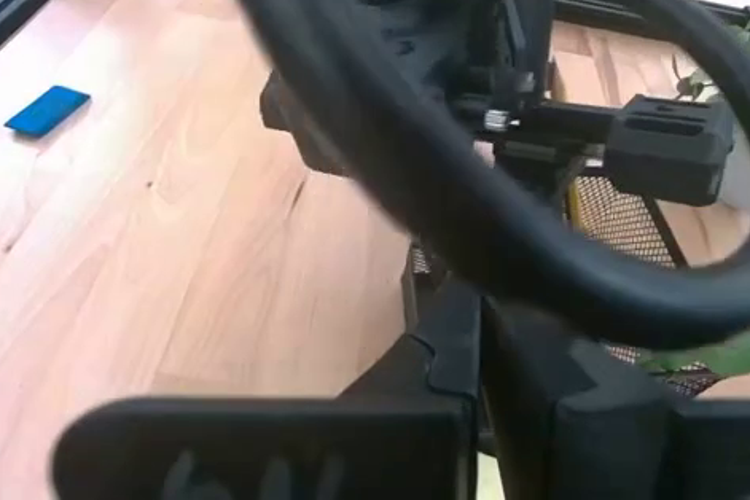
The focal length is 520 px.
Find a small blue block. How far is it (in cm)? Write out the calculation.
Location: (48, 110)
Opposite edges: (18, 135), (75, 91)
Size in the image = √((75 − 18)² + (135 − 91)²) = 72 px
Physical size ≈ 4.5 cm
Depth = focal length × physical size / size in the image = 520 × 4.5 / 72 = 32.5 cm
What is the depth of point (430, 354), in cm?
6.8
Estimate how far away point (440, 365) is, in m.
0.065
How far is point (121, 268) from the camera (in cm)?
27.2
